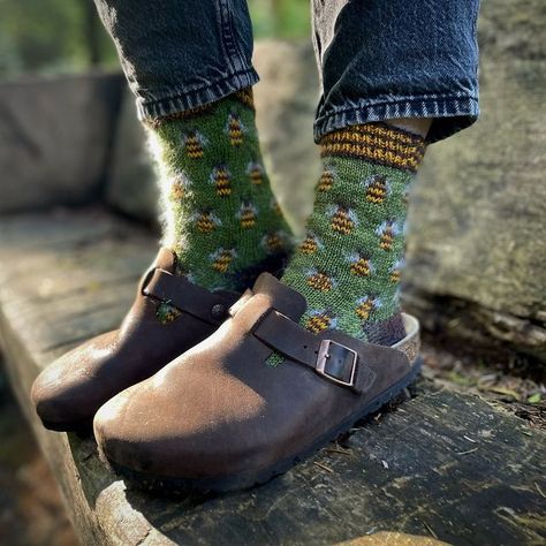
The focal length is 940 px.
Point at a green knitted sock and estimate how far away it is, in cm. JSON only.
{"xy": [357, 234], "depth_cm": 66.5}
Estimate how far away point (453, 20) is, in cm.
61.7
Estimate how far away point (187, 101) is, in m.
0.658
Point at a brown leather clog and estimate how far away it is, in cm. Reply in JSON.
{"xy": [251, 397], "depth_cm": 61.8}
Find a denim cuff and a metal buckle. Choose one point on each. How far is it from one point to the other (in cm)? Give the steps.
Denim cuff: at (406, 107), depth: about 62.5 cm
Metal buckle: at (328, 355), depth: about 64.3 cm
Offset across the image: about 17.3 cm
Depth offset = 64.3 - 62.5 = 1.8 cm
Total distance = sqrt(offset across the image^2 + depth offset^2) = sqrt(17.3^2 + 1.8^2) = 17.4 cm
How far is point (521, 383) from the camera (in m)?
0.797
